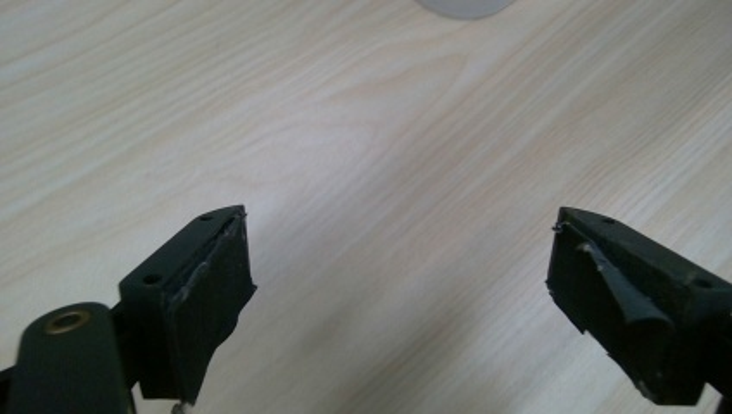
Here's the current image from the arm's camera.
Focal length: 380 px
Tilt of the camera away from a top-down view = 21°
